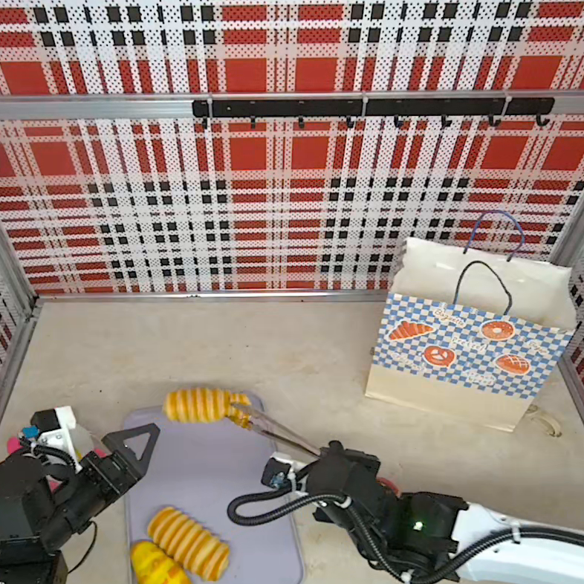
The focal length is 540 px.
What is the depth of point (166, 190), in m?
1.069
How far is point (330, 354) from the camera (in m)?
1.137
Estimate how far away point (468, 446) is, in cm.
98.2
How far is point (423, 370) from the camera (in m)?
0.955
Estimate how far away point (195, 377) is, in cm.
110.8
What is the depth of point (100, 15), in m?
0.820
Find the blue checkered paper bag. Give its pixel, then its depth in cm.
(471, 331), 86.5 cm
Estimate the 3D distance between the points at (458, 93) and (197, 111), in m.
0.438
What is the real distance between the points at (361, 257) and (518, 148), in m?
0.374
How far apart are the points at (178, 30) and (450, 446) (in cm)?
83.2
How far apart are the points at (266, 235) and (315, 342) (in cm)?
25.3
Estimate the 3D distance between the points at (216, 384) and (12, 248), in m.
0.531
